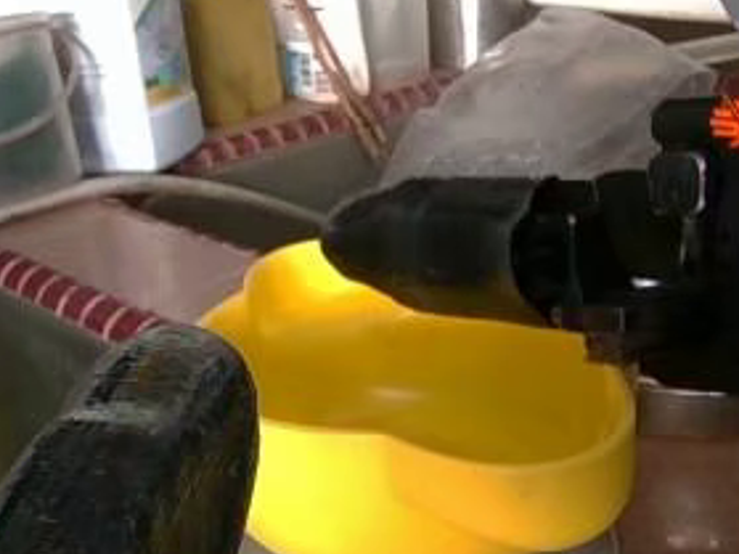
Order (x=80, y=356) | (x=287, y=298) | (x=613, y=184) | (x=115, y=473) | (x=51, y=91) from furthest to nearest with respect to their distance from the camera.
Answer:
(x=51, y=91)
(x=80, y=356)
(x=287, y=298)
(x=613, y=184)
(x=115, y=473)

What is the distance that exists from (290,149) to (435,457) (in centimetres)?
51.7

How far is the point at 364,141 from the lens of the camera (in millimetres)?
743

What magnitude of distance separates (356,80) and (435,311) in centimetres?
53.5

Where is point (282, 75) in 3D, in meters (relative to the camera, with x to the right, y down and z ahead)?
(-0.062, -0.145, 0.778)

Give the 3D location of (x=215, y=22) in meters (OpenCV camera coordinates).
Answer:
(-0.100, -0.166, 0.709)

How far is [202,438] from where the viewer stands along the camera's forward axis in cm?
8.3

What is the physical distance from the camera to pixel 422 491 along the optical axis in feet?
0.678

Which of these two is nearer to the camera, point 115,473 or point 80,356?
point 115,473

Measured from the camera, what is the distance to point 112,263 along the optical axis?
497 mm

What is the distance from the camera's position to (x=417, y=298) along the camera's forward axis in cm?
24.2

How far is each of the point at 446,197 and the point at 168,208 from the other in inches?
16.60

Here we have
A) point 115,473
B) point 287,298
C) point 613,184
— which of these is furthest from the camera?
point 287,298

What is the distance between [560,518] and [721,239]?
60mm

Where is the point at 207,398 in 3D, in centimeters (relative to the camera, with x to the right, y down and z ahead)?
(-1.3, 1.0, 8.9)

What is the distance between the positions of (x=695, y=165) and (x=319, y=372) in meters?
0.133

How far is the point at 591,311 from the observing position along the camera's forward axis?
204 millimetres

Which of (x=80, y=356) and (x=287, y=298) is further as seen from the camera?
(x=80, y=356)

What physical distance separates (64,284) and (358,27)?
346 mm

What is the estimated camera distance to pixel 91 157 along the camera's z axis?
62.4 centimetres

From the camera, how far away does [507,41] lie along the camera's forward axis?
2.473ft

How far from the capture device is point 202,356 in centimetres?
9.6

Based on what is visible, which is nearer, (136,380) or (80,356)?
(136,380)
